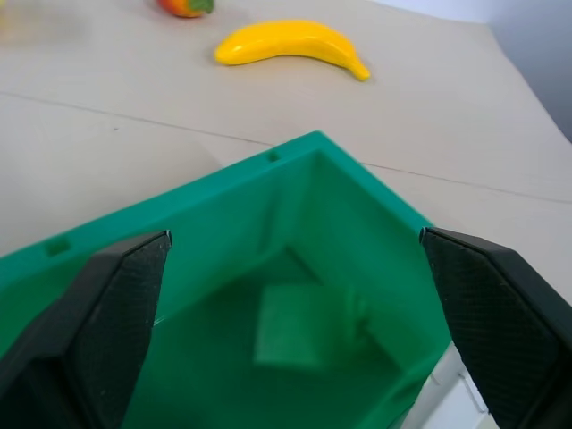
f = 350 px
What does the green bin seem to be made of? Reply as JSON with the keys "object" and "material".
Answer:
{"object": "green bin", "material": "plastic"}
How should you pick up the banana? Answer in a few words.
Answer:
Gently, around its middle.
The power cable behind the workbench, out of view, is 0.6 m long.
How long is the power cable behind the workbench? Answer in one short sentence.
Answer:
The power cable is 0.6 m long.
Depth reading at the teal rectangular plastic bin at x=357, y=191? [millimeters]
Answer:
170
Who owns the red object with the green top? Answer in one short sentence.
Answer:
I can't tell who owns it from the photo.
